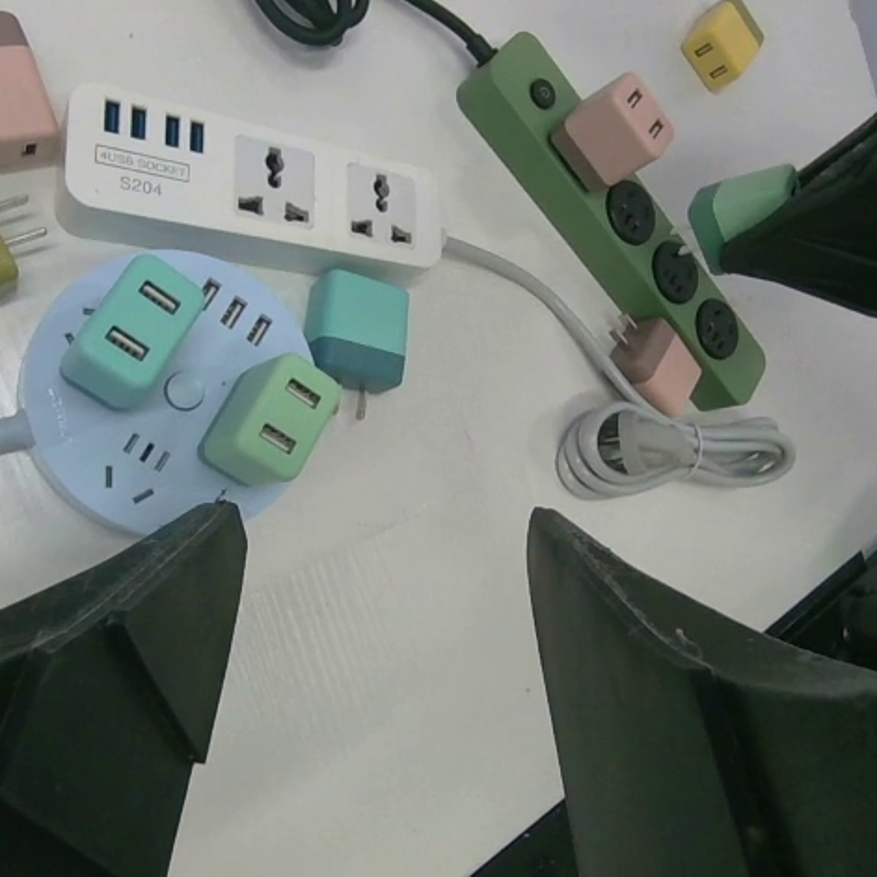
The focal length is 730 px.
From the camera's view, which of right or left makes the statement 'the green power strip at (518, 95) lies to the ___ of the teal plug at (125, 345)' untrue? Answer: Left.
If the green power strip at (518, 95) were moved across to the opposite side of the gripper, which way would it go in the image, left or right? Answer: Left.
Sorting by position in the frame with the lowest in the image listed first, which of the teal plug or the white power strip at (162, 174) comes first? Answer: The teal plug.
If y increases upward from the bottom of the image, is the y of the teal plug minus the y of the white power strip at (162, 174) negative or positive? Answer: Negative.
